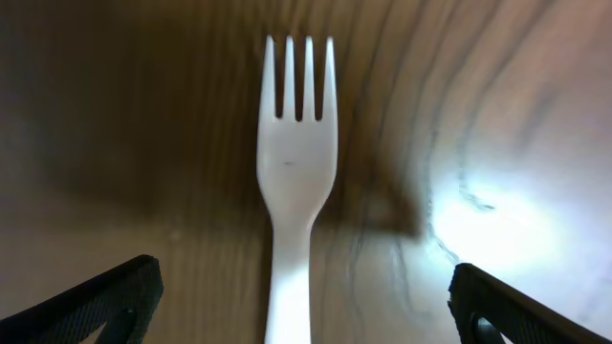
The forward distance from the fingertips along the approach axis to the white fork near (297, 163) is 22 mm.
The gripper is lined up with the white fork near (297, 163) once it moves 2 mm left and 31 mm up.
